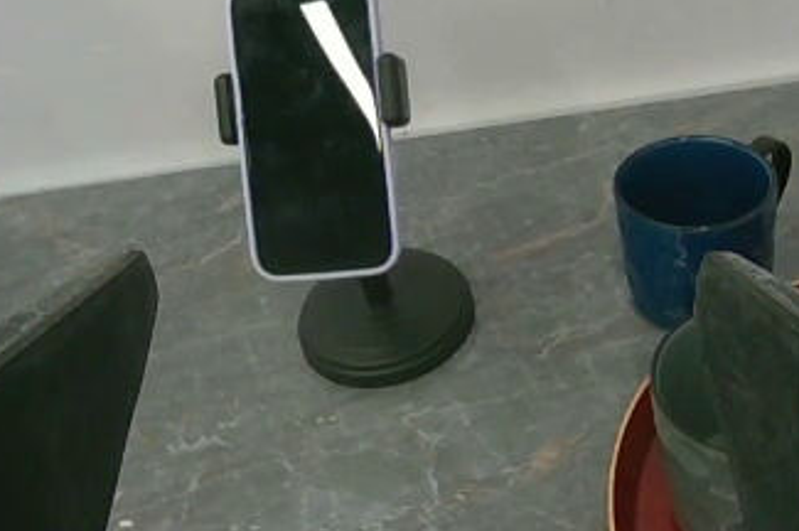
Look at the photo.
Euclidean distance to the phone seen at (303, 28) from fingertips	32.8 centimeters
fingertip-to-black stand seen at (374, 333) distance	44.5 centimeters
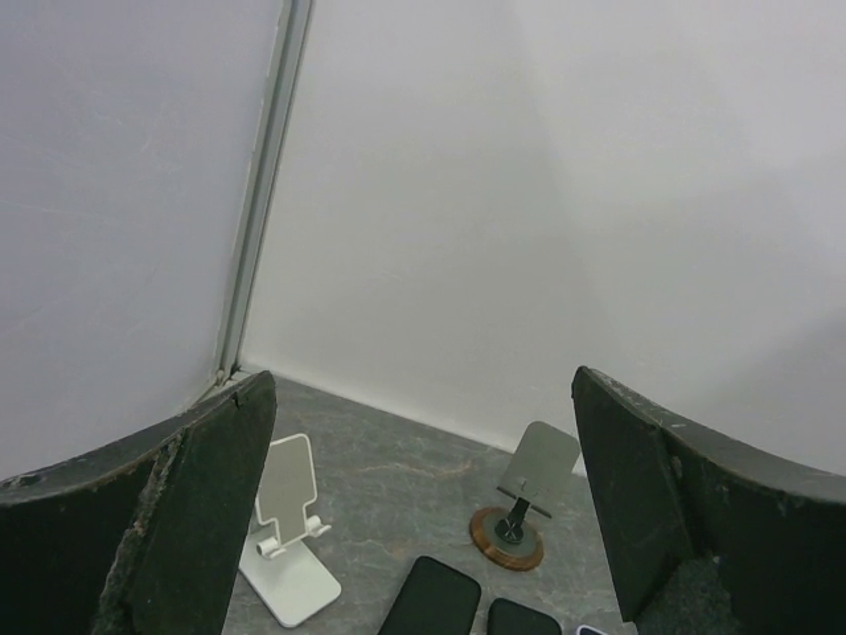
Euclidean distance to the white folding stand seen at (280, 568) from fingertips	42.5 centimeters
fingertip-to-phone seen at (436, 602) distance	43.9 centimeters
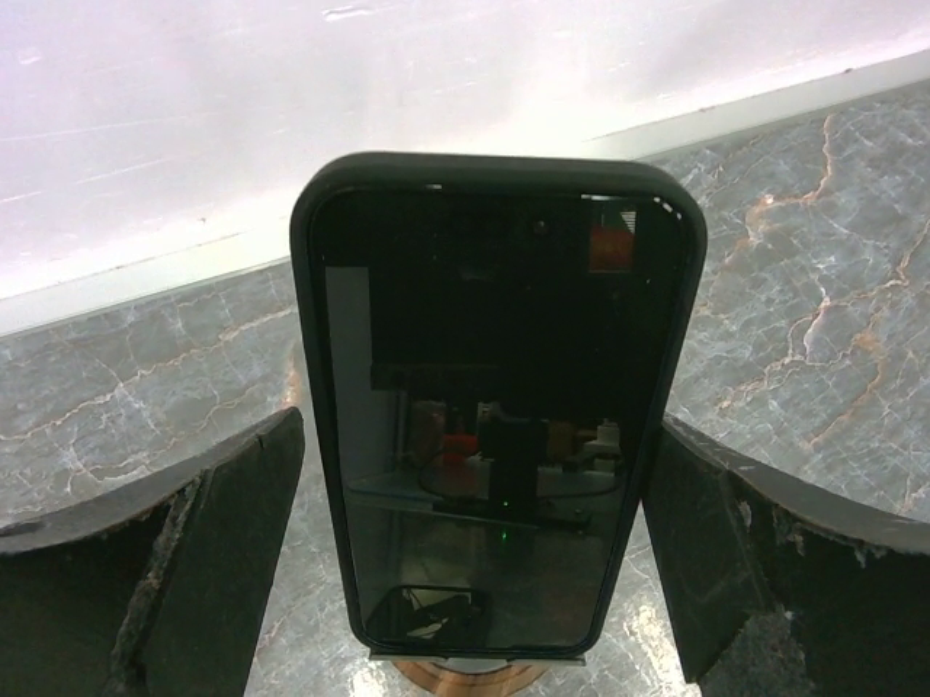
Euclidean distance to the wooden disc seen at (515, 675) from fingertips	14.2 centimeters
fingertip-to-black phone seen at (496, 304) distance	5.2 centimeters
